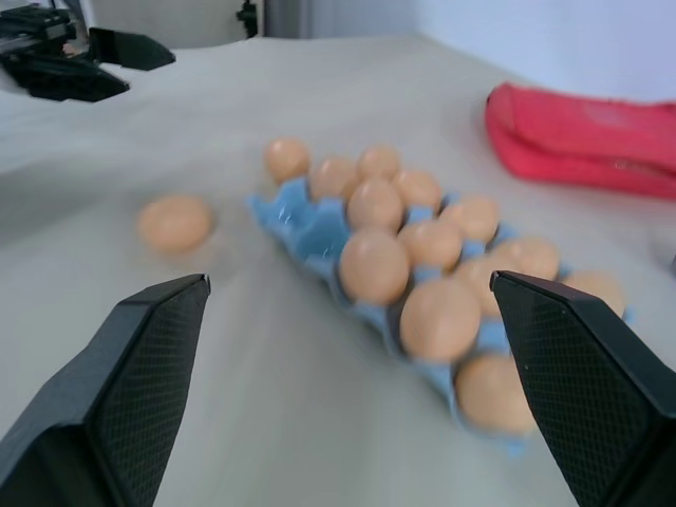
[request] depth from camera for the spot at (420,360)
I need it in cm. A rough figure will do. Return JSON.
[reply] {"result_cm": 22}
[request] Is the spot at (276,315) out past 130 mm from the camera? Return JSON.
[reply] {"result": true}
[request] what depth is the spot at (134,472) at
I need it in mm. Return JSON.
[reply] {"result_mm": 63}
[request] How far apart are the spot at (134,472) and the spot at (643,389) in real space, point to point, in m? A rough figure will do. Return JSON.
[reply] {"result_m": 0.07}
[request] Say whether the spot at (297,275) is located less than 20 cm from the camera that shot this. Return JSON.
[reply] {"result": false}
